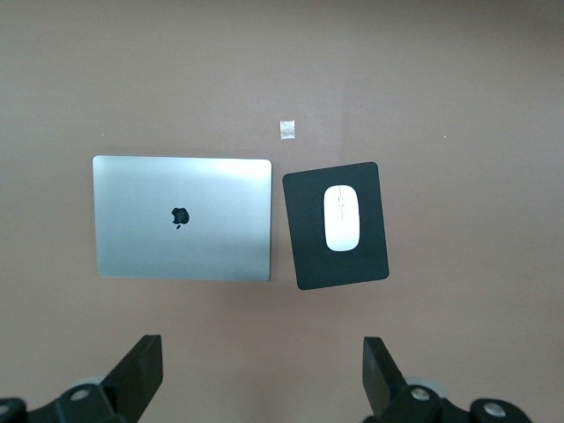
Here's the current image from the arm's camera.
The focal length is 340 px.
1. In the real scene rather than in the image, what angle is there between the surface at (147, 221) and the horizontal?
1 deg
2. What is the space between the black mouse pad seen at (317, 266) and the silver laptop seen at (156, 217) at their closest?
2 cm
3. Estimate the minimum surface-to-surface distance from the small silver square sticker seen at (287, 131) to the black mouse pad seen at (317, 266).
6 cm
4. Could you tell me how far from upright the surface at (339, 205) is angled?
90 deg
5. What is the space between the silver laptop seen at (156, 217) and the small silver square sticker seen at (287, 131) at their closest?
4 cm
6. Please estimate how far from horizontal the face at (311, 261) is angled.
0 deg
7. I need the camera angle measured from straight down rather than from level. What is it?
7 deg
